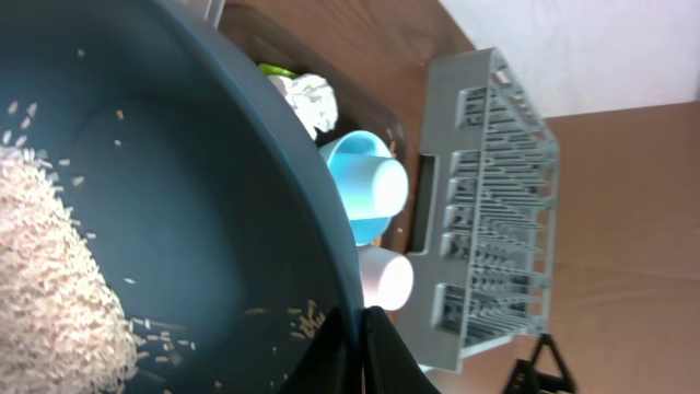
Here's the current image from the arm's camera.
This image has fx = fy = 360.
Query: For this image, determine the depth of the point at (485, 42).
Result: Roughly 695 millimeters.
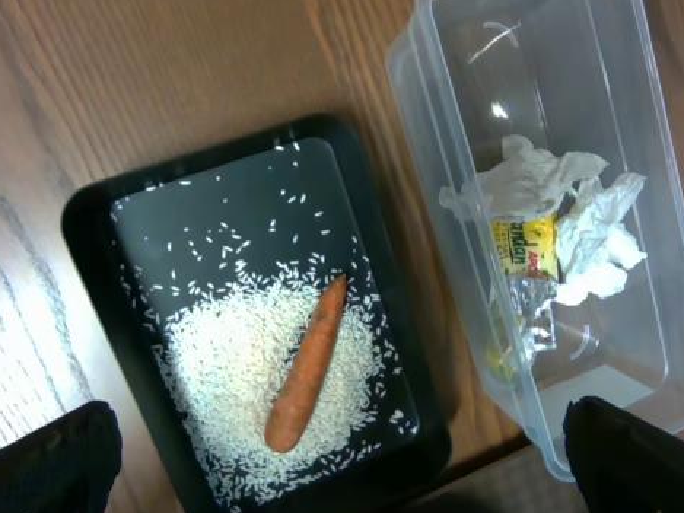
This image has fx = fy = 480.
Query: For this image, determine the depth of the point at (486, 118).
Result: Roughly 363 millimeters.
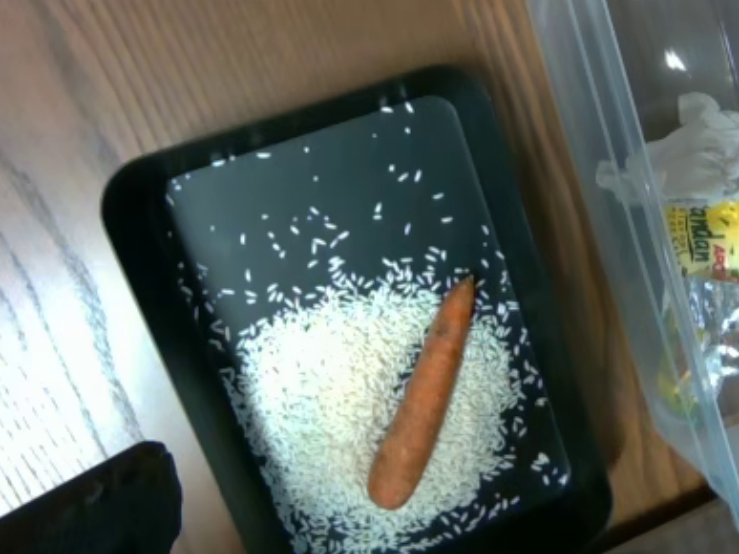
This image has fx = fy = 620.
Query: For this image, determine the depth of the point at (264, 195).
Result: Roughly 333 millimeters.
